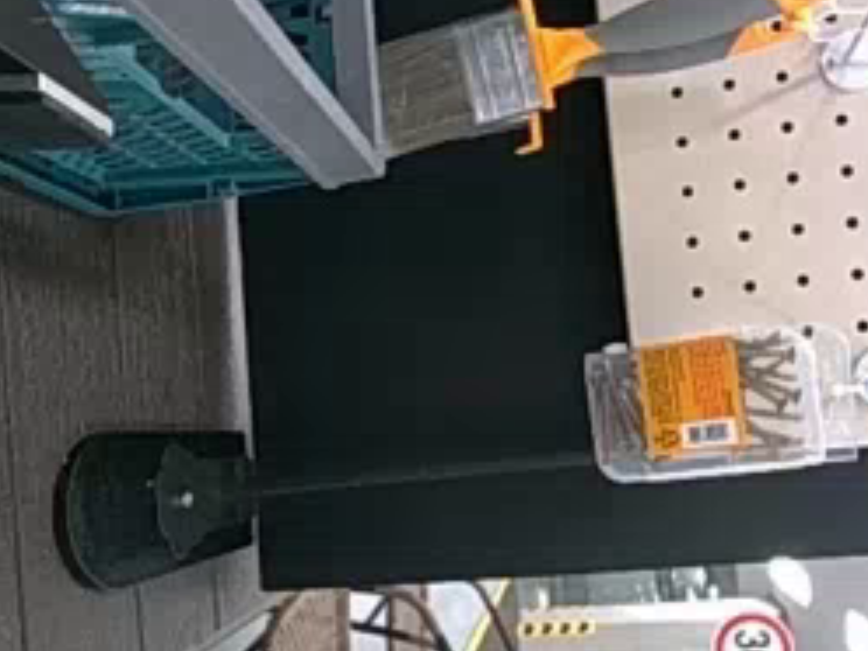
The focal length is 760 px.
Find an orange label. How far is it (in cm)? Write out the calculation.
Position in the image: (687, 369)
Endpoints: (685, 343), (699, 454)
Size in the image = sqrt((699 - 685)^2 + (454 - 343)^2) = 112 px
Physical size: about 5.1 cm
Distance = focal length * physical size / size in the image = 760 * 5.1 / 112 = 34.6 cm
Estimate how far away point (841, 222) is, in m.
0.43
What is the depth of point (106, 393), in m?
0.42
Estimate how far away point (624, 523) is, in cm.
48.1
